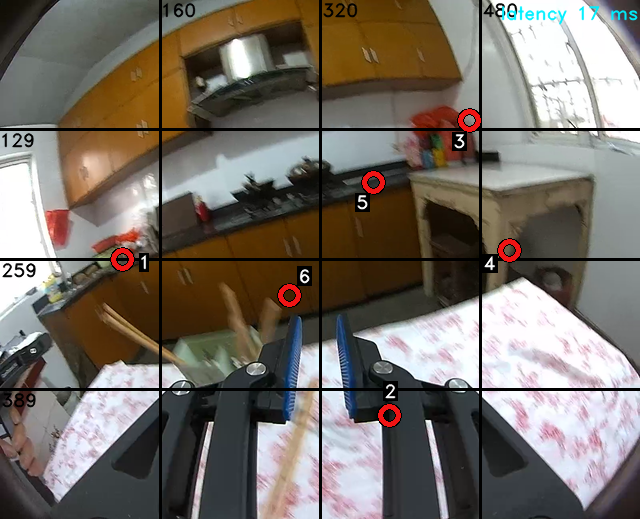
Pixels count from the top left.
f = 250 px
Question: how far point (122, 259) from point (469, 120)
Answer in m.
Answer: Looks like 3.10 m.

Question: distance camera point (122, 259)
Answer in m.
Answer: Estimated at 1.62 m.

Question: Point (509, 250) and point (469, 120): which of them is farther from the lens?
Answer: Probably point (469, 120).

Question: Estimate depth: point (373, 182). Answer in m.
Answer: Point (373, 182) sits about 1.61 m away.

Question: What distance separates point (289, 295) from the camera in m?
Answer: 1.61 m.

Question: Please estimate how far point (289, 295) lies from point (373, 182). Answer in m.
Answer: That's roughly 0.96 m.

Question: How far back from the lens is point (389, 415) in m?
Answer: About 0.06 m.

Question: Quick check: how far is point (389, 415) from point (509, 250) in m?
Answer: Around 0.91 m, point to point.

